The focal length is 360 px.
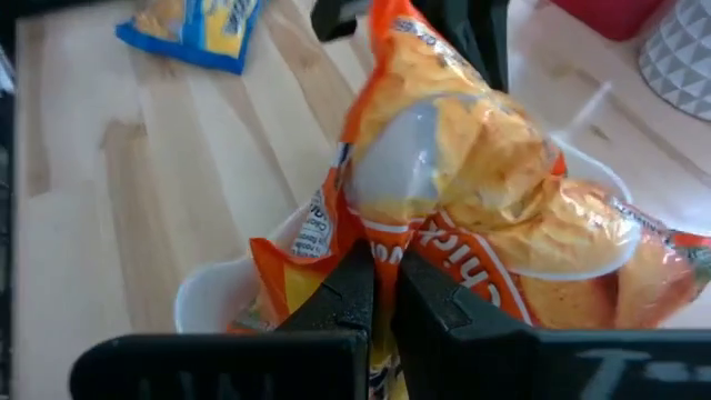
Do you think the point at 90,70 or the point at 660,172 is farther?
the point at 90,70

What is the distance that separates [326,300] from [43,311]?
244 mm

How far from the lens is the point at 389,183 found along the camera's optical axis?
0.301 ft

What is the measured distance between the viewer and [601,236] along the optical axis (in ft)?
0.332

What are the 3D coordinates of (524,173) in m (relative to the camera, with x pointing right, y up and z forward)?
(0.049, 0.007, 0.102)

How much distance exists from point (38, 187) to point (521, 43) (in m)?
0.444

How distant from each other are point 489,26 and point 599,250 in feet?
0.598

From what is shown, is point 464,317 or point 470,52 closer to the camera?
point 464,317

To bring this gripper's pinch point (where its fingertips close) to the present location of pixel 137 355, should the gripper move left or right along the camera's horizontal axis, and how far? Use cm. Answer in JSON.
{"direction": "left", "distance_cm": 3.1}

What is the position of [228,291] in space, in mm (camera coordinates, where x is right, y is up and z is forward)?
(-58, -43, 166)

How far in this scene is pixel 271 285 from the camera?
11.1cm

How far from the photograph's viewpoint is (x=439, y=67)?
0.331 feet

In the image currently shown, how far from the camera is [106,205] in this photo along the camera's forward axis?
259 mm

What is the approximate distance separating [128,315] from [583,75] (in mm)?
424

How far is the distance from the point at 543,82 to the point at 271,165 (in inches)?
10.31

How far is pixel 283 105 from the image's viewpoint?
315 mm

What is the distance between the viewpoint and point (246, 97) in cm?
31.8

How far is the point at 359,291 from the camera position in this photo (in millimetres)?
72

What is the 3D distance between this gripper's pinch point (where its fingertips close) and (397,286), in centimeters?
2.2

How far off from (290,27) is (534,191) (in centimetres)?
34.2

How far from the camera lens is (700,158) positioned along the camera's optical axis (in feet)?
0.961

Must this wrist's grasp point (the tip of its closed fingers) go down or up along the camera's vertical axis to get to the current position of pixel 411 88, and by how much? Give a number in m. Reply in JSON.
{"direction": "up", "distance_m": 0.048}

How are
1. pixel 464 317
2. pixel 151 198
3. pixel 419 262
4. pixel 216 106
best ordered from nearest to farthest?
pixel 464 317
pixel 419 262
pixel 151 198
pixel 216 106

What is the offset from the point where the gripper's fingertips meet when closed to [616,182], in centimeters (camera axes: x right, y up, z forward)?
(12.5, 2.7, 7.5)

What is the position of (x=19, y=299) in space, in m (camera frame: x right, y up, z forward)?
(-0.208, -0.063, 0.223)

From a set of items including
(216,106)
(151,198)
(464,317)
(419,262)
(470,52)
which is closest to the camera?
(464,317)

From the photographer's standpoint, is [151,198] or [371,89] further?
[151,198]
